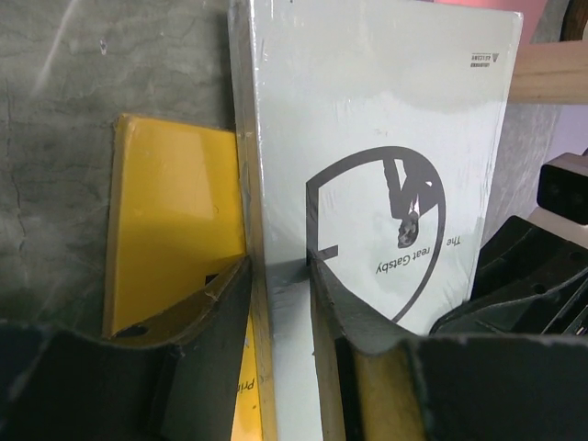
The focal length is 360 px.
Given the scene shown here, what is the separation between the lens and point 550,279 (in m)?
0.23

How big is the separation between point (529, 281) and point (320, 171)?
0.614 feet

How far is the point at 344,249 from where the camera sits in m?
0.16

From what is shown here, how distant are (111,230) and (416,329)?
179 mm

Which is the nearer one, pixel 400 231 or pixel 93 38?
pixel 93 38

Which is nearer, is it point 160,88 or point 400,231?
point 160,88

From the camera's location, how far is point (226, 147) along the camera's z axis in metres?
0.13

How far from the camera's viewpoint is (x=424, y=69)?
0.15 metres

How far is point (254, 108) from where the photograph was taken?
0.12 meters

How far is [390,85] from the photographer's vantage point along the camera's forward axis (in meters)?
0.15

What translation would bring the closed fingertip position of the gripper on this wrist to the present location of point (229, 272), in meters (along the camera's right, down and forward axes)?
(-0.016, -0.001, -0.027)

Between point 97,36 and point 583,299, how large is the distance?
30.2cm

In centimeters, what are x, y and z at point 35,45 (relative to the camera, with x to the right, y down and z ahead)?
(-7.0, -4.8, 9.7)

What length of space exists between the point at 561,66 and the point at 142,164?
0.656 feet

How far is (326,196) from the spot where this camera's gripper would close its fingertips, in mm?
35

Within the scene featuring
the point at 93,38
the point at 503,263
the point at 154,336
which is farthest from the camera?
the point at 503,263

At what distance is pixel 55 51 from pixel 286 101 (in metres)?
0.07

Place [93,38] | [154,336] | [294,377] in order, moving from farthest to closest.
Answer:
[294,377] > [93,38] > [154,336]

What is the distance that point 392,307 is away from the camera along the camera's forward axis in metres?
0.20

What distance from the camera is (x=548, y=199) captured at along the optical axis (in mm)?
277

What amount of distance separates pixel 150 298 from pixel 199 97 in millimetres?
76

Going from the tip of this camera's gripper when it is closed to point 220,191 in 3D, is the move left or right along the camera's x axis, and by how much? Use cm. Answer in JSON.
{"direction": "left", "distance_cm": 2.1}

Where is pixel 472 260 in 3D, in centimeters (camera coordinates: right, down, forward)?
(11.3, 2.4, 22.5)

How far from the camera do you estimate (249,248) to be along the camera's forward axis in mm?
150

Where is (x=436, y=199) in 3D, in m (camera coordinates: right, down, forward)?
(0.075, -0.012, 0.187)

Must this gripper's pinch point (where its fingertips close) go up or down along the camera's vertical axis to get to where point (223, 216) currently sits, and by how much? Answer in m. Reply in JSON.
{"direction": "up", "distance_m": 0.020}

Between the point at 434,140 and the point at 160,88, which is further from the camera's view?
the point at 434,140
